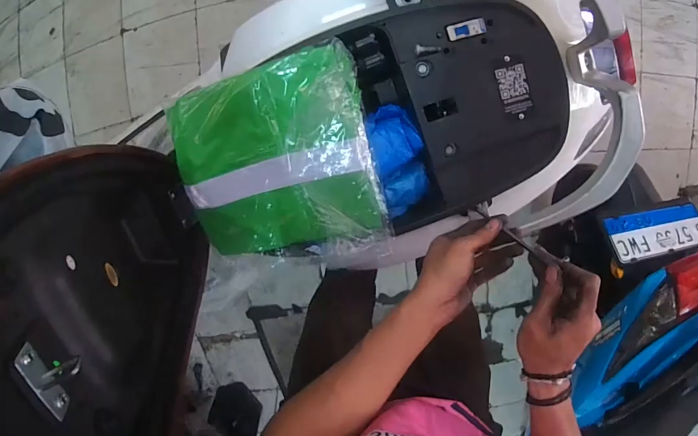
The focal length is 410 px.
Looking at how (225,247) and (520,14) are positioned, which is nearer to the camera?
(520,14)

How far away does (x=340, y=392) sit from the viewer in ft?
1.22

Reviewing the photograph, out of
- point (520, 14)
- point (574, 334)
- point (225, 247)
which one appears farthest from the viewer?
point (225, 247)

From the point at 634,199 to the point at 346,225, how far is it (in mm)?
690

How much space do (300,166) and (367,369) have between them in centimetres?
24.8

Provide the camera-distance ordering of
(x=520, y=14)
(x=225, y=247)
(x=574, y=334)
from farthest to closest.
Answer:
(x=225, y=247) → (x=520, y=14) → (x=574, y=334)

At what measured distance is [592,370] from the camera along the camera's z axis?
71.3 centimetres

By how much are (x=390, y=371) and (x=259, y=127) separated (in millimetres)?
317

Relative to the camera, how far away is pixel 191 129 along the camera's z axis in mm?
480

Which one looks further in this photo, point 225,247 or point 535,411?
point 225,247

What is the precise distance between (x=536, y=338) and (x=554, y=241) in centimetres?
73.1

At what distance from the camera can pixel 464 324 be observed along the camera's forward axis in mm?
705

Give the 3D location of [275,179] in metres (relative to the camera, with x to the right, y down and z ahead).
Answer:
(-0.093, -0.048, 0.501)

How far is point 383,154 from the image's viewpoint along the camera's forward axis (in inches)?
19.59

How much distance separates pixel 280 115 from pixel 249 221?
0.502ft

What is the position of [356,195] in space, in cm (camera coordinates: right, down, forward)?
(0.9, -2.7, 50.0)

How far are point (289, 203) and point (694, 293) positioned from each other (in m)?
0.68

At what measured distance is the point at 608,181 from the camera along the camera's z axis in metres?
0.43

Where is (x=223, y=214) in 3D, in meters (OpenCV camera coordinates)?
(-0.177, -0.006, 0.545)

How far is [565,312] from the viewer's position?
1.237 feet

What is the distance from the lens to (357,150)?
48.2cm

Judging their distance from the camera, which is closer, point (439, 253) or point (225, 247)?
point (439, 253)

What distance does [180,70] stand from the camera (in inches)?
47.14
